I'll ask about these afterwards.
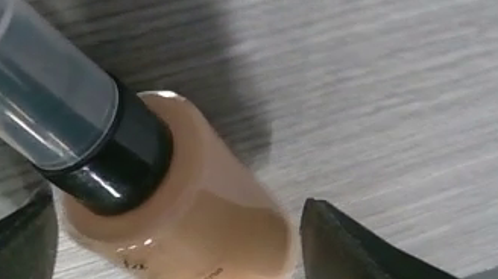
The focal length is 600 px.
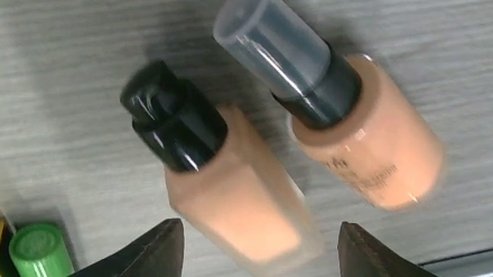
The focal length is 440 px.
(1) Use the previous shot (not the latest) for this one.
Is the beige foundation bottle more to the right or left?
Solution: Left.
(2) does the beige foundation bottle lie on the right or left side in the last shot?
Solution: Right.
